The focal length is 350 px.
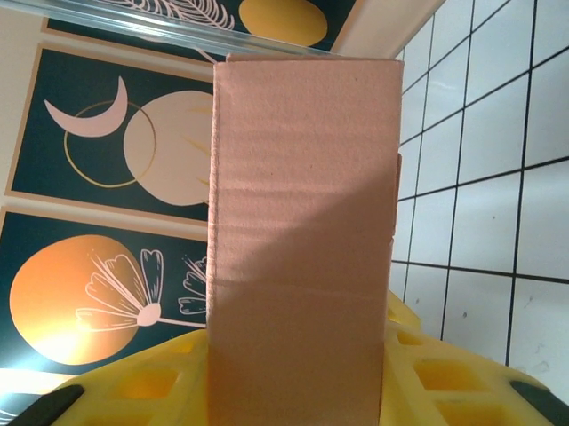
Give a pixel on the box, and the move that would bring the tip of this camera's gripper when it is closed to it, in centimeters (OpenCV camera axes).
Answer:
[300, 222], offset (0.2, -3.3, -1.6)

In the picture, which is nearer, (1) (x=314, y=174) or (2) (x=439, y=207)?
(1) (x=314, y=174)

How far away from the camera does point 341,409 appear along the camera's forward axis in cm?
7.9

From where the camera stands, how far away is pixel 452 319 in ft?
1.30

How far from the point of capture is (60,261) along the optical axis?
2.353ft

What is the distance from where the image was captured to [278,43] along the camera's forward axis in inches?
30.42

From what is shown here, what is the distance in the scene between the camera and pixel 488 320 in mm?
343

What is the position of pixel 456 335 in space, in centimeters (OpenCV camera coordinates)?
(19.0, 13.1, 38.5)

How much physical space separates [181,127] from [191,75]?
0.389ft

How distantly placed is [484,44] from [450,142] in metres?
0.12

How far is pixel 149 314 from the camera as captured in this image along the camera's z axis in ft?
2.42

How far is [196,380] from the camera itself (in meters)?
0.07

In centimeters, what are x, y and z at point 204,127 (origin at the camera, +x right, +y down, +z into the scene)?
(-17.5, -19.8, 77.4)

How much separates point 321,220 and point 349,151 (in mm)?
16

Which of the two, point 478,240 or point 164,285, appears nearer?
point 478,240

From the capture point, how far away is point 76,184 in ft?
2.39

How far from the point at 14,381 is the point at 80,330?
15.9cm

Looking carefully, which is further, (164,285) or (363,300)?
(164,285)
